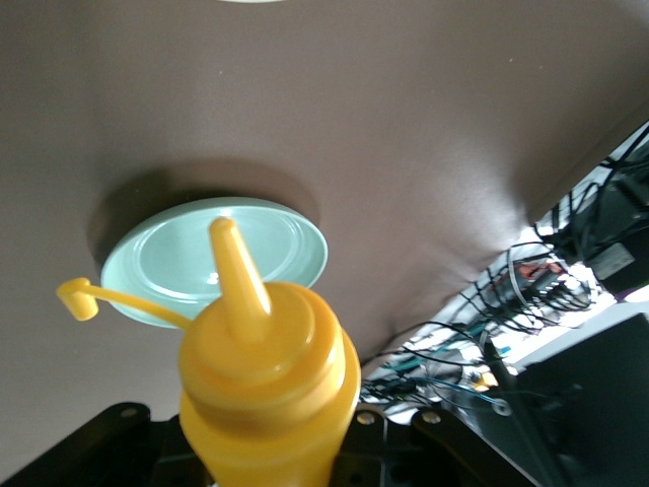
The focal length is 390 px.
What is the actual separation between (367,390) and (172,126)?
91.2 centimetres

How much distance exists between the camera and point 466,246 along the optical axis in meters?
0.530

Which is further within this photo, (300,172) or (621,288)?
(621,288)

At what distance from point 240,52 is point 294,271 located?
0.774 feet

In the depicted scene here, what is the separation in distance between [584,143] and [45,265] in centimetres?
53.0

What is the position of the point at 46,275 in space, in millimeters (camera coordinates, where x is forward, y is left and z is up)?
(329, 237, -26)

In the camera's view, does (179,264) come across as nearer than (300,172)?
No

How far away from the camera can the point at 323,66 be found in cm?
25.2

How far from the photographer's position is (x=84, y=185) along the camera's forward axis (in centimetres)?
26.8

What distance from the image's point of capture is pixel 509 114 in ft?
1.125

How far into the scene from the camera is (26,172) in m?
0.249

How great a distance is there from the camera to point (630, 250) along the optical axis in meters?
0.527

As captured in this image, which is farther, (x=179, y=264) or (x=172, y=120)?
(x=179, y=264)

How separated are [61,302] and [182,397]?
1.101ft

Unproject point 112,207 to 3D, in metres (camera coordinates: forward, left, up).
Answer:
(0.290, 0.160, 0.028)

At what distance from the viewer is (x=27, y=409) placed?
52.4 centimetres

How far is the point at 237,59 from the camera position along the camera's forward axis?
23.2 centimetres

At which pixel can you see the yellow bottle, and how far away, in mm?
(268, 391), 93 mm
